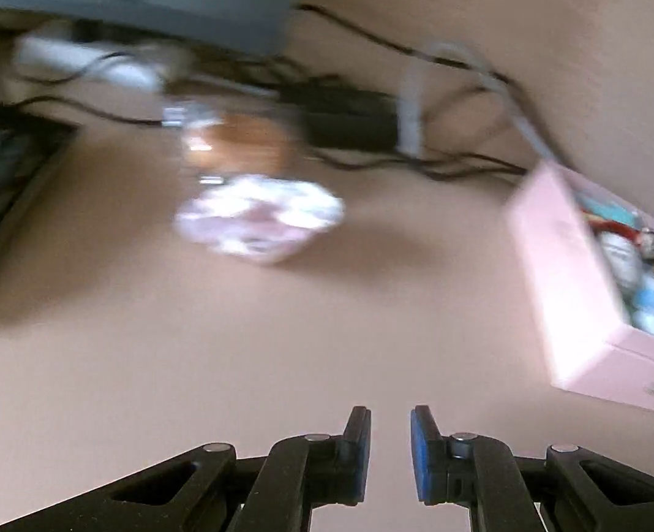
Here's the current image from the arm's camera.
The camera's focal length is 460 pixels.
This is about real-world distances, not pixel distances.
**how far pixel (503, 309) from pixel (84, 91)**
389 mm.

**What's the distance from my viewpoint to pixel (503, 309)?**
308 mm.

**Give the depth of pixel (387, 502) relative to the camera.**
186 mm.

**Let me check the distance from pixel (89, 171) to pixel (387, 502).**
269 mm.

